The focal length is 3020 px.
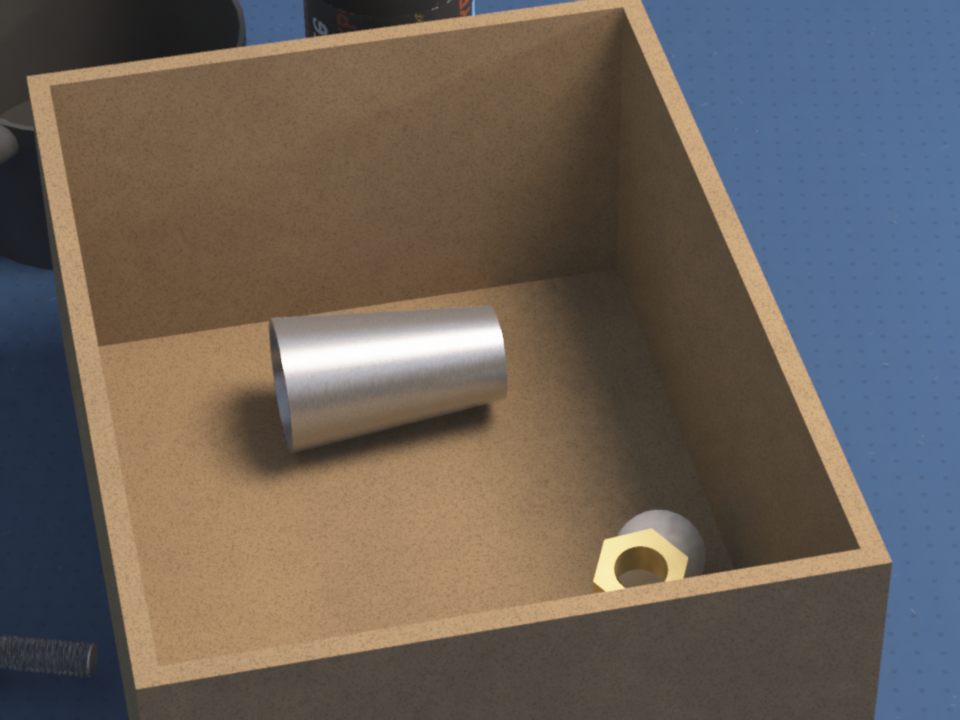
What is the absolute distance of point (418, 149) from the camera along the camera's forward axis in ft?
4.94

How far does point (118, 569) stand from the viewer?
1.19 metres

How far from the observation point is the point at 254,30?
1.75m

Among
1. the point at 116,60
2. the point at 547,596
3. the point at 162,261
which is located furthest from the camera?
the point at 116,60

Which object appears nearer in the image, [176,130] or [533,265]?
[176,130]

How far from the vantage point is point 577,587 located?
1414 millimetres

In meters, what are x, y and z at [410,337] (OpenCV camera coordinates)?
(-0.034, -0.011, 1.457)

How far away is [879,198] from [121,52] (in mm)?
431

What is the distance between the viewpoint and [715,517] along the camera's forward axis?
4.739 feet

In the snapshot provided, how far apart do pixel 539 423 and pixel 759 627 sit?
0.32 metres

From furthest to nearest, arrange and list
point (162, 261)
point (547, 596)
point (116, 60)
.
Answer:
1. point (116, 60)
2. point (162, 261)
3. point (547, 596)

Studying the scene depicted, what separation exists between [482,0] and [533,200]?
0.873ft

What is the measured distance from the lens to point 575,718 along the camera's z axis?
3.976 feet

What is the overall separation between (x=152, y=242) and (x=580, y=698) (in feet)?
1.35

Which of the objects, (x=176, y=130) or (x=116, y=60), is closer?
(x=176, y=130)

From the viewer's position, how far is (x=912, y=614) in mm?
1402

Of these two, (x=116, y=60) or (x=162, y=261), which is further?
(x=116, y=60)

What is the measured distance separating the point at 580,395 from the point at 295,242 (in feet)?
0.54

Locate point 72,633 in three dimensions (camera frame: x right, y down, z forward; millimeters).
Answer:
(-189, 127, 1400)

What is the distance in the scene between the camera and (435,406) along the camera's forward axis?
1466 mm

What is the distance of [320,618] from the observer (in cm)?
140.1

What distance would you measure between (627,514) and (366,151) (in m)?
0.22

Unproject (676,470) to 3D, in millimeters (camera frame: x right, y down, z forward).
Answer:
(96, 54, 1472)
